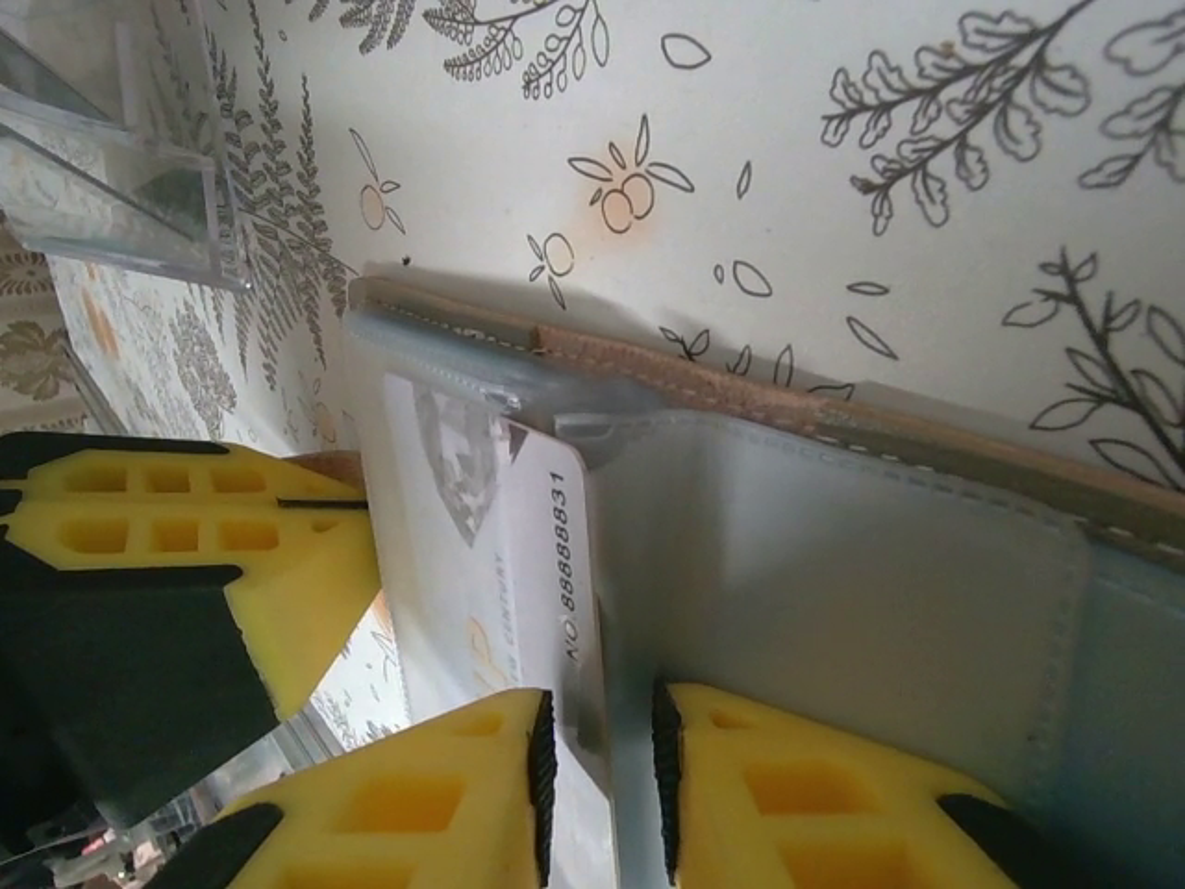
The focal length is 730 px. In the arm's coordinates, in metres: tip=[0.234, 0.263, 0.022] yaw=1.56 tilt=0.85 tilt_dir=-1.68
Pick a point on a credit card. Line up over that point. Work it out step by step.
Credit card: at (528, 576)
Going straight down, the gripper lands at: (607, 719)
Gap right in the image ≈ -0.012 m
Gap up in the image ≈ 0.017 m
Image right, in the arm's axes = (cos(yaw), sin(yaw)) = (cos(1.56), sin(1.56)) = (0.011, 1.000)
Image up, in the arm's axes = (-sin(yaw), cos(yaw)) = (-1.000, 0.011)
Move = gap right × image right + gap up × image up = -0.012 × (0.011, 1.000) + 0.017 × (-1.000, 0.011) = (-0.017, -0.012) m
New position = tip + move = (0.234, 0.263) + (-0.017, -0.012) = (0.217, 0.251) m
Distance to move = √((-0.017)² + (-0.012)²) = 0.021 m
Already lined up (within 0.02 m)? 0.021 ≥ 0.02, so no
